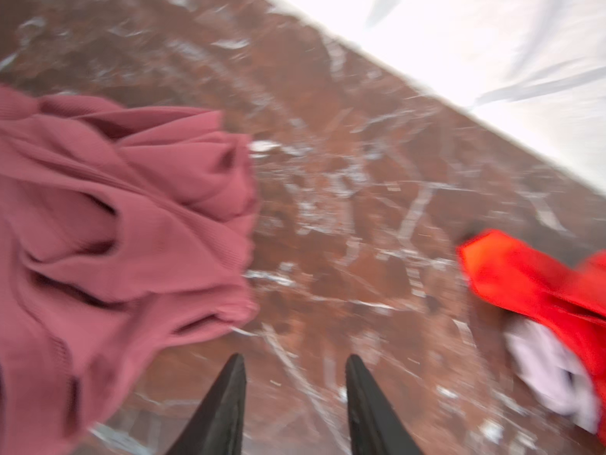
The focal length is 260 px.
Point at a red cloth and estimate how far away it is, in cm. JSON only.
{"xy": [93, 207], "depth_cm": 14.7}
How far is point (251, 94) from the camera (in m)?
0.262
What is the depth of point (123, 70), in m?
0.223
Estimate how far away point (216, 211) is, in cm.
18.3
